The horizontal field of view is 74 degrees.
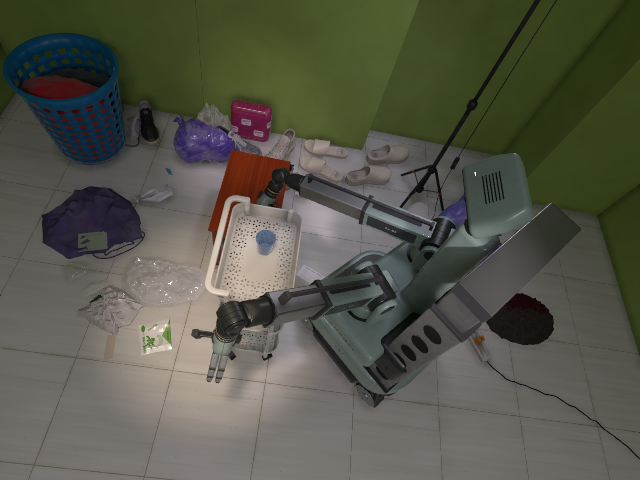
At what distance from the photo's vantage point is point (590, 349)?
221.9cm

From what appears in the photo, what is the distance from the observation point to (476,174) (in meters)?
1.060

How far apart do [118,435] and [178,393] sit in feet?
0.851

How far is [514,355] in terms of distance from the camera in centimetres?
212.5

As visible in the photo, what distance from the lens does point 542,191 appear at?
2567mm

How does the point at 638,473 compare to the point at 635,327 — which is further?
the point at 635,327

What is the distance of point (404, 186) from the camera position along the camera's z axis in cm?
255.9

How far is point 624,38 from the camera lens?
1896 mm

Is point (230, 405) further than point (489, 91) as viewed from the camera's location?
No

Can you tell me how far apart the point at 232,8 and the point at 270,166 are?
28.96 inches

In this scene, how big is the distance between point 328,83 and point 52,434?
200.9 centimetres

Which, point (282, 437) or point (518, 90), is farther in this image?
point (518, 90)

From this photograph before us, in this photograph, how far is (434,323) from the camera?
116.4 centimetres

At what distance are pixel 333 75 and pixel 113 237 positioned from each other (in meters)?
1.379

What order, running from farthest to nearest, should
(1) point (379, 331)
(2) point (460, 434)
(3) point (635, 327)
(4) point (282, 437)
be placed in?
(3) point (635, 327) > (2) point (460, 434) > (4) point (282, 437) > (1) point (379, 331)

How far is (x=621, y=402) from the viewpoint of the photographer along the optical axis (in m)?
2.099

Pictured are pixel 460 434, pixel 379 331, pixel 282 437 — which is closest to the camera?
pixel 379 331

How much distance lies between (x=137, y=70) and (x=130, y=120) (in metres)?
0.291

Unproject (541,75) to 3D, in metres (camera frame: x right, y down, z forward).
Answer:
(1.208, -0.897, 2.297)

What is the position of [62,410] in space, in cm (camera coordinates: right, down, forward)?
(-101.8, 67.4, 166.6)

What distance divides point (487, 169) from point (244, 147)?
5.388ft

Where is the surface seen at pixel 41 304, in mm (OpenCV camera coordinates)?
(-1224, 284, 1852)

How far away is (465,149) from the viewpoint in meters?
2.815
